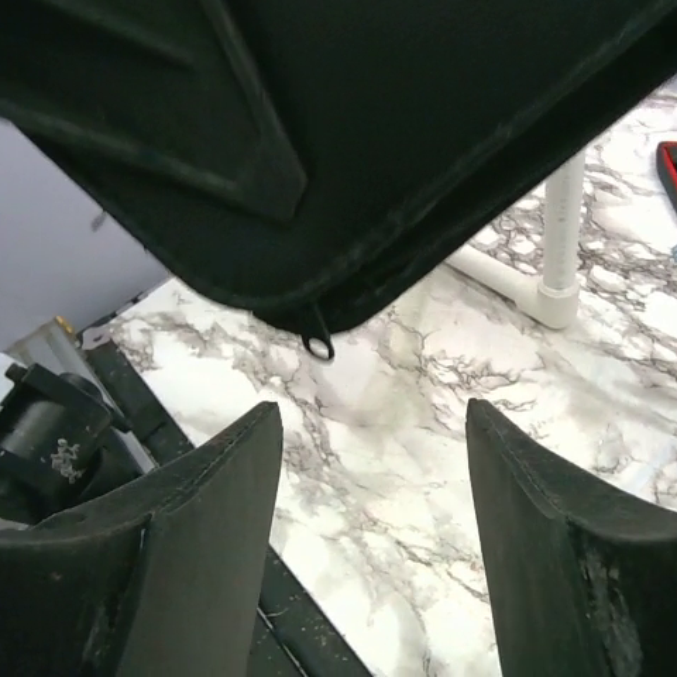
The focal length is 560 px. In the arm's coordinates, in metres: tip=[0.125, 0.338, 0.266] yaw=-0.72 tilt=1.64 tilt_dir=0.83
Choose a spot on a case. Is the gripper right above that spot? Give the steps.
Case: at (363, 127)
Going straight down, the gripper lands at: (469, 663)
Gap right in the image ≈ 0.012 m, ignoring height (the point only appears left of the landing spot because of the viewpoint)
Gap up in the image ≈ 0.032 m
Image right, in the arm's axes = (cos(yaw), sin(yaw)) = (cos(-0.72), sin(-0.72)) = (0.752, -0.659)
Image up, in the arm's axes = (-sin(yaw), cos(yaw)) = (0.659, 0.752)
Move = gap right * image right + gap up * image up = 0.012 * (0.752, -0.659) + 0.032 * (0.659, 0.752) = (0.030, 0.016) m
New position = tip + move = (0.125, 0.338) + (0.030, 0.016) = (0.155, 0.354) m
Length of the move = sqrt(0.030^2 + 0.016^2) = 0.034 m
Lined up (within 0.02 m)? 0.034 >= 0.02, so no
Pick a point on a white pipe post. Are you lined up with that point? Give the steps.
White pipe post: at (562, 240)
Going straight down, the gripper lands at: (469, 663)
Gap right in the image ≈ 0.105 m
Gap up in the image ≈ 0.243 m
Image right, in the arm's axes = (cos(yaw), sin(yaw)) = (cos(-0.72), sin(-0.72)) = (0.752, -0.659)
Image up, in the arm's axes = (-sin(yaw), cos(yaw)) = (0.659, 0.752)
Move = gap right * image right + gap up * image up = 0.105 * (0.752, -0.659) + 0.243 * (0.659, 0.752) = (0.239, 0.114) m
New position = tip + move = (0.125, 0.338) + (0.239, 0.114) = (0.364, 0.452) m
Length of the move = sqrt(0.239^2 + 0.114^2) = 0.265 m
Lined up (within 0.02 m)? 0.265 >= 0.02, so no
